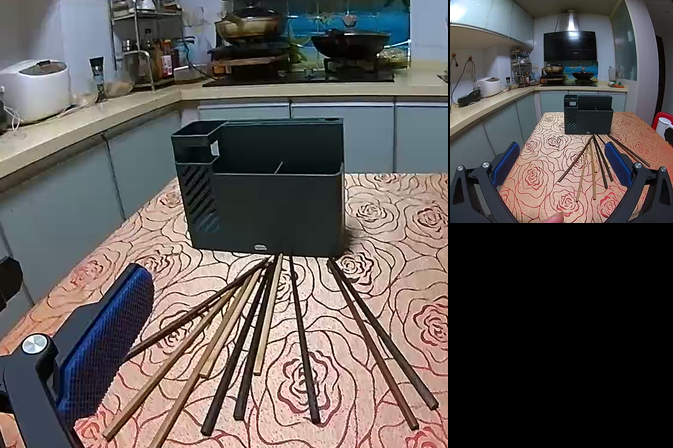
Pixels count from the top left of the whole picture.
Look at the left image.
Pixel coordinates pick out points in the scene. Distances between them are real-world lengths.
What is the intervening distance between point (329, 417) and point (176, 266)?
0.285m

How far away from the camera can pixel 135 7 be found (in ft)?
4.497

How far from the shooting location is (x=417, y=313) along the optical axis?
332 millimetres

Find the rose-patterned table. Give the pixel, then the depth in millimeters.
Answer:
[426,227], 467 millimeters

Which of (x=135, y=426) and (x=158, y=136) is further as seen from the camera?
(x=158, y=136)

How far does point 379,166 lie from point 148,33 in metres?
1.199

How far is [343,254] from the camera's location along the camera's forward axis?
45.2 centimetres

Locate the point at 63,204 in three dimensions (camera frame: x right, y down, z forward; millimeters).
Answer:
(-424, -36, 911)

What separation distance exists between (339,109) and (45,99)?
1.019 metres

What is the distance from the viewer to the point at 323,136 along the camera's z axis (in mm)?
423

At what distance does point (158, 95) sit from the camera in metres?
1.320

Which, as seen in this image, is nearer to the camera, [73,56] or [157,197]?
[157,197]

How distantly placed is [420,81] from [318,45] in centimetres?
42.7

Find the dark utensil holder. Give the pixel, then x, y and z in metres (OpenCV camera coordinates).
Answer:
(264,189), at (0.048, -0.040, 0.437)

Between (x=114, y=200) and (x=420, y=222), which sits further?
(x=114, y=200)

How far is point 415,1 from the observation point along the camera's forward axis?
1.284 metres

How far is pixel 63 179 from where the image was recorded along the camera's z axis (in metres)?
0.903

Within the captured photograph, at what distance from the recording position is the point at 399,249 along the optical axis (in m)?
0.438

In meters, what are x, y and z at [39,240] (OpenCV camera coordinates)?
(-0.462, 0.058, 0.843)
